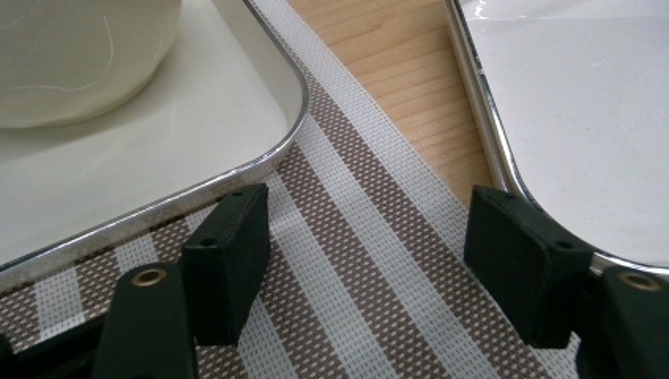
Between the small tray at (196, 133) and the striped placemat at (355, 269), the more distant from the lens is the small tray.
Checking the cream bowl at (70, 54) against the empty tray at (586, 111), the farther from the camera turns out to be the empty tray.
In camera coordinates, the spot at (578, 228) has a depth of 0.102 m.
